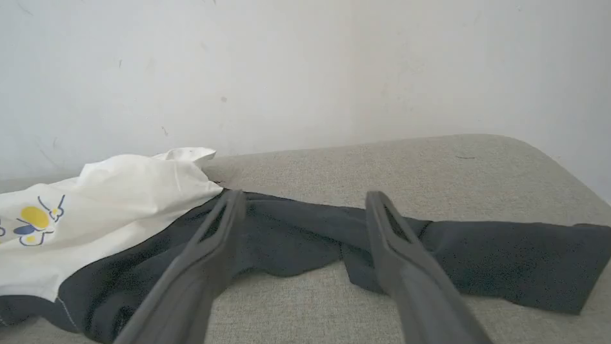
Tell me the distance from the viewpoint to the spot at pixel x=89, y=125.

56.7 cm

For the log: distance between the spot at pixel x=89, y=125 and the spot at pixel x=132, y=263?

44.6 cm

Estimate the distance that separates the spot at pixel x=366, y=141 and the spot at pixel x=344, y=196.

26.3 cm

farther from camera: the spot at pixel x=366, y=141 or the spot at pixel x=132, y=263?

the spot at pixel x=366, y=141

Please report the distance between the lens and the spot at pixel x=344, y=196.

32.5 cm

